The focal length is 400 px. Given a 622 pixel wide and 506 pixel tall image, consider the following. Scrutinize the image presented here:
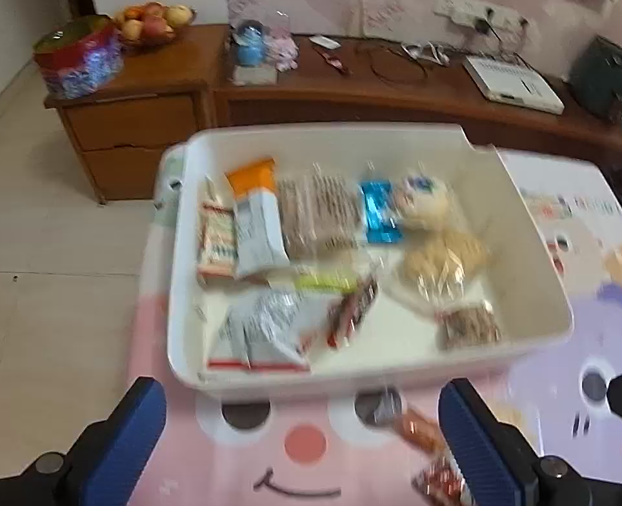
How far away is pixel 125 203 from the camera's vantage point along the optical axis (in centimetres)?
129.1

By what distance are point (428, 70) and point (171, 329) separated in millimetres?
1273

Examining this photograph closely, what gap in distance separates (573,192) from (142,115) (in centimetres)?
102.7

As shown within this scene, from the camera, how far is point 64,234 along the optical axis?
1.208m

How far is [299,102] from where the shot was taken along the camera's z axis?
3.723 feet

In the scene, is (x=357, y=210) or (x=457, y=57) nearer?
(x=357, y=210)

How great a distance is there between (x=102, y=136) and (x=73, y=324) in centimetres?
56.9

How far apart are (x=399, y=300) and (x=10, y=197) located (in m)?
1.660

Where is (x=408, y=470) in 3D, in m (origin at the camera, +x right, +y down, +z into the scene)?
(0.081, 0.176, 0.283)

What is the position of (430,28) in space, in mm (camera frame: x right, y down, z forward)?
(449, -842, 1264)

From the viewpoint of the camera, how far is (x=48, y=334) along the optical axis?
99.6cm

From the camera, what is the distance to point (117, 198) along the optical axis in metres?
1.270

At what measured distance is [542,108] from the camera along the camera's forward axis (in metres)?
1.142

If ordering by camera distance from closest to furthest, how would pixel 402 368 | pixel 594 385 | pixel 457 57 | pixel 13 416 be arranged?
pixel 402 368 < pixel 594 385 < pixel 13 416 < pixel 457 57

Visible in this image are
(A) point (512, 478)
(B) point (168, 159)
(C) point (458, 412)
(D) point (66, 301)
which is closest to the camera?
(A) point (512, 478)

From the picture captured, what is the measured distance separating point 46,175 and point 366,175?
1.518 m

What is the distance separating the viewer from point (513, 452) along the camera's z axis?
0.240 ft

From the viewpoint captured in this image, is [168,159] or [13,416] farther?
[13,416]

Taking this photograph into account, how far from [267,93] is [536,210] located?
86.8 centimetres

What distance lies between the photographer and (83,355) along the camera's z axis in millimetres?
974

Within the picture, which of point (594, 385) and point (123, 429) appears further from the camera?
point (594, 385)

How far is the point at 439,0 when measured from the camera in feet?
3.819

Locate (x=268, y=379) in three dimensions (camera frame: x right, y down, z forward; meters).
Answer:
(-0.026, 0.080, 0.241)
